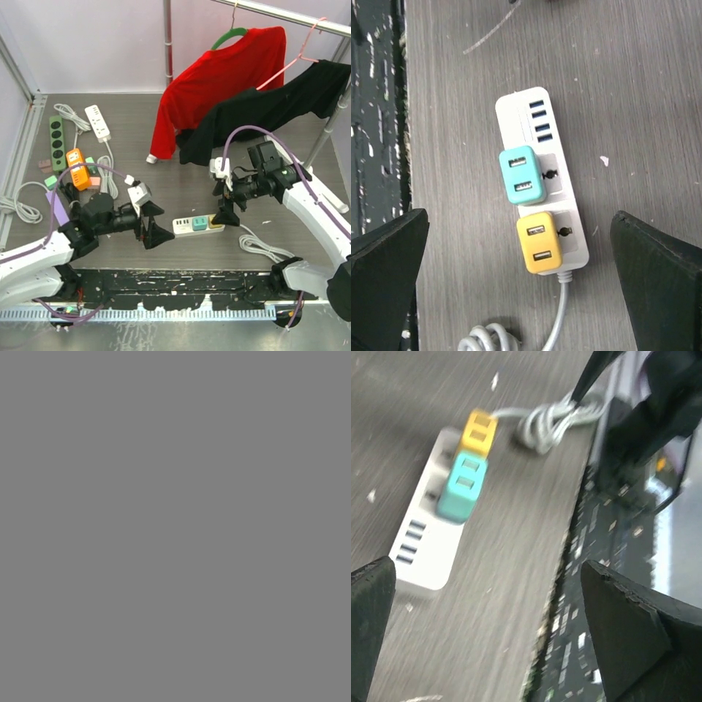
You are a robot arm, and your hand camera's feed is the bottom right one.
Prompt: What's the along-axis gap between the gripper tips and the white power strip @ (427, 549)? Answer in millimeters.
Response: about 66mm

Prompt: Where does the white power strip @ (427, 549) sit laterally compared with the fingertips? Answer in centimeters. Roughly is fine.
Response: left by 5cm

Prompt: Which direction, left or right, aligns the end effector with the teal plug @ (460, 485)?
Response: left

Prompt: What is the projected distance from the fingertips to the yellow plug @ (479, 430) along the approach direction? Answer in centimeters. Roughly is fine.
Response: about 15cm

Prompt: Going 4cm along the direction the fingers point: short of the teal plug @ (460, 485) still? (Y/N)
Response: Y

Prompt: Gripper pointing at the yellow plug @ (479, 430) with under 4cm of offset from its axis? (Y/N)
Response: Y

